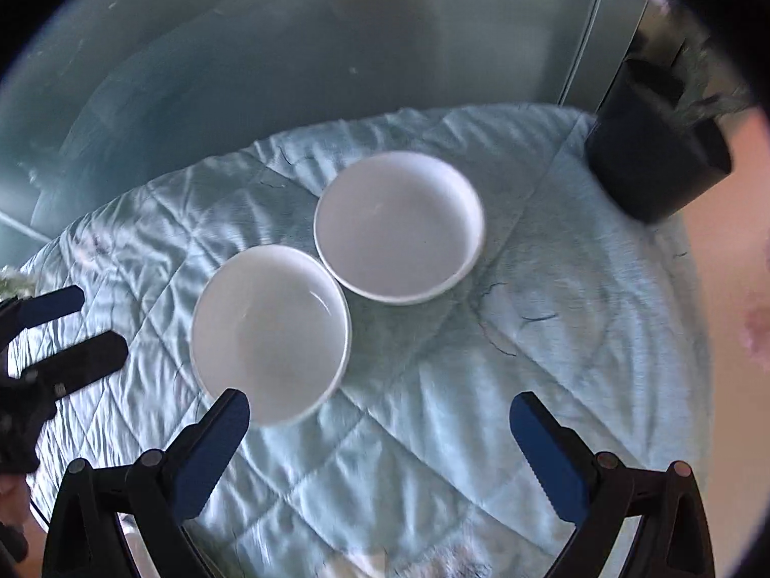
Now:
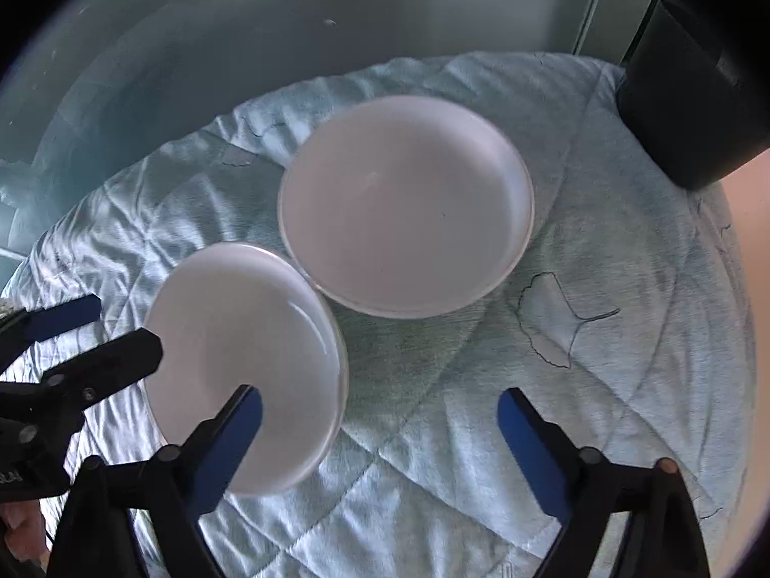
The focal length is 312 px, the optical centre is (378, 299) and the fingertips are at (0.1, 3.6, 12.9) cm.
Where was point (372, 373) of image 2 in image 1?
[366, 347]
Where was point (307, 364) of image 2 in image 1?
[321, 340]
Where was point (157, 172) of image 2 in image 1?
[202, 182]
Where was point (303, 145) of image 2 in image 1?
[333, 180]
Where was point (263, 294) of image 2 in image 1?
[296, 287]
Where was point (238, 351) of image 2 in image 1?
[269, 330]
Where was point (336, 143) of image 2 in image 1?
[355, 181]
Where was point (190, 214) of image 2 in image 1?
[233, 220]
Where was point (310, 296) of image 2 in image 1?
[330, 288]
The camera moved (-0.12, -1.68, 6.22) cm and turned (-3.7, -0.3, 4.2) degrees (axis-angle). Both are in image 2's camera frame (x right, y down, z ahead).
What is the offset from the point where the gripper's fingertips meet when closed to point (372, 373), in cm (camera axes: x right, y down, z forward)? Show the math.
Same point in image 1: (366, 347)
Lens distortion: small
With the camera's turn undone = (366, 347) rotated by (3.7, 0.3, -4.2) degrees = (371, 327)
Shift in y = 327 - 373 = -46 px
Pixels from centre = 327 - 299 = 28 px
Depth = (focal length * move down - pixels from centre * move ahead) / shift = (312 * (-1.68) - 28 * 6.22) / (-46) = (-524.16 - 174.16) / (-46) = -698.32 / (-46) = 15.2 cm
Right of the camera = (x - centre x) * depth / focal length = (372 - 378) * 15.2 / 312 = -0.3 cm
Down from the camera = (y - centre y) * depth / focal length = (373 - 299) * 15.2 / 312 = 3.6 cm
Offset = (right, down, depth) - fingertips = (-0.3, 3.6, 15.2) - (0.1, 3.6, 12.9) = (-0.4, 0.0, 2.3) cm
Would the fingertips close on that exact spot? no
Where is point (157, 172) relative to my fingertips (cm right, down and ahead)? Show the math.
Same point in image 1: (202, 182)
Lens distortion: too large to triangulate
Estimated depth ≈ 19.7 cm
Right of the camera ≈ -18.5 cm
Down from the camera ≈ -10.6 cm
Offset = (right, down, depth) - fingertips = (-18.5, -10.6, 19.7) - (0.1, 3.6, 12.9) = (-18.6, -14.2, 6.8) cm
Would the fingertips close on that exact spot? no
